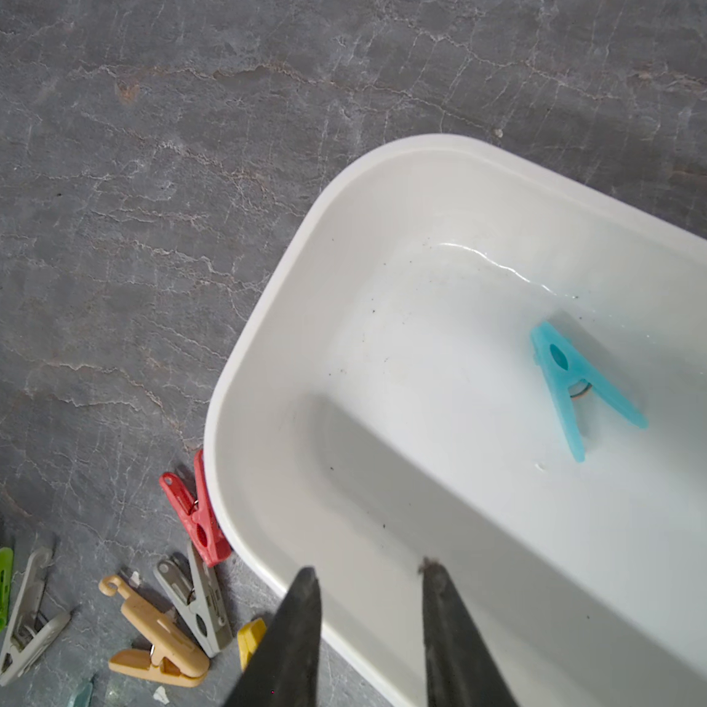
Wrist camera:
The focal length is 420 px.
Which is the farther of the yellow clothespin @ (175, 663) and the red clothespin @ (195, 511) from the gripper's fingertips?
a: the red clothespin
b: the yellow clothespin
b: the yellow clothespin
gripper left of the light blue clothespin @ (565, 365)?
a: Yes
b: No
a: Yes
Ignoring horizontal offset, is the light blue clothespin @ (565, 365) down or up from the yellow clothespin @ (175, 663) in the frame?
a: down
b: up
b: up
